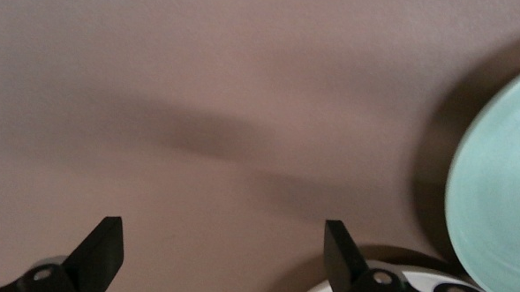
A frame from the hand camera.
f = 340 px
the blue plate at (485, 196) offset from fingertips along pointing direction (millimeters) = 62
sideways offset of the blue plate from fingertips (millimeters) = right 170
